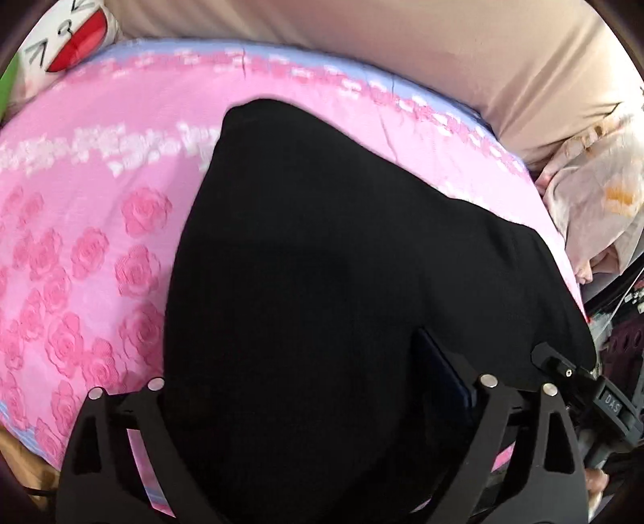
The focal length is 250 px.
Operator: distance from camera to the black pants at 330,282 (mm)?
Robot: Roughly 118 mm.
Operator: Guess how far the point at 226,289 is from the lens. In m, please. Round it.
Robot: 0.10 m.
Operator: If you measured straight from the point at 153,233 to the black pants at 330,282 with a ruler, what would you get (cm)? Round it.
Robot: approx 11 cm
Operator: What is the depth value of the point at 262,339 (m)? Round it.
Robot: It's roughly 0.10 m from the lens.
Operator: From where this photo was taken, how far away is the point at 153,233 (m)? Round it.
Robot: Maybe 0.13 m.
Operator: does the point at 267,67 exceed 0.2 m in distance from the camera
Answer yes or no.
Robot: Yes.
